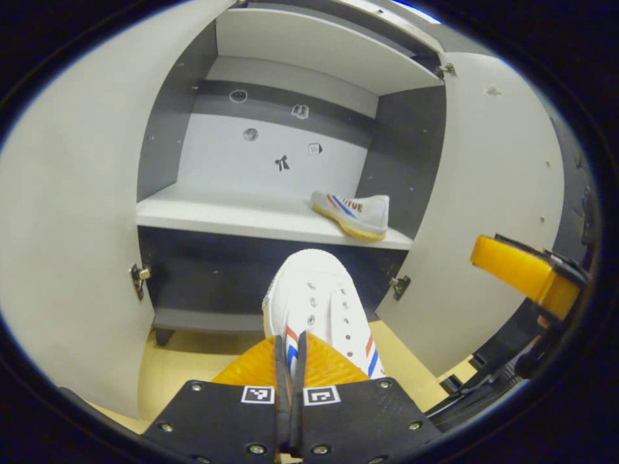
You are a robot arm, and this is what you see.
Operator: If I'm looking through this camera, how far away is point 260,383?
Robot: 2.8 inches
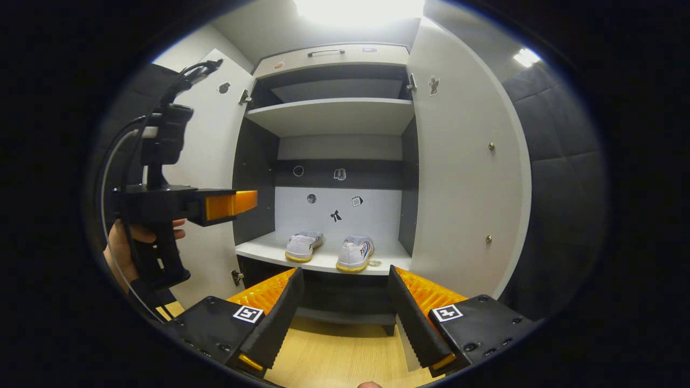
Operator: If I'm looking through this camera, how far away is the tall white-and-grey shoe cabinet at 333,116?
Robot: 17.8 inches
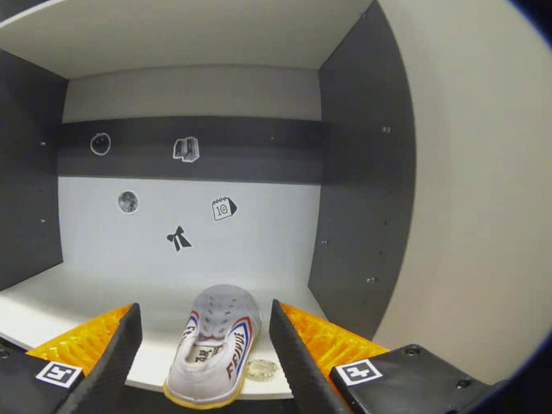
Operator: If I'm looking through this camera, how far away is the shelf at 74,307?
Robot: 10.1 inches
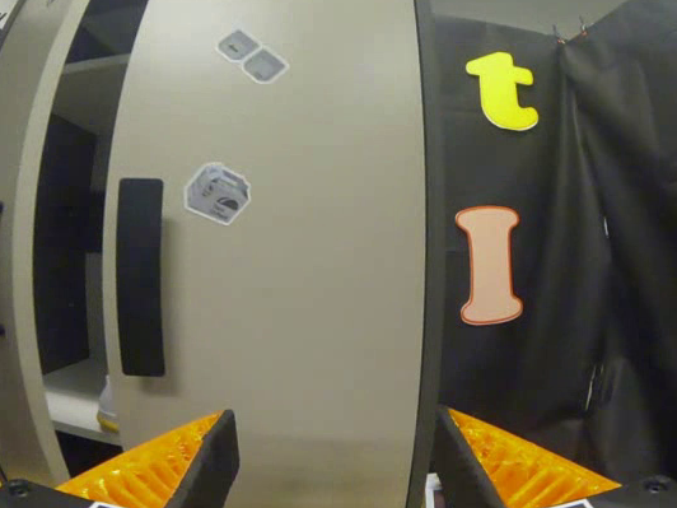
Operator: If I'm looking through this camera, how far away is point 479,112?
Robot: 38.1 inches
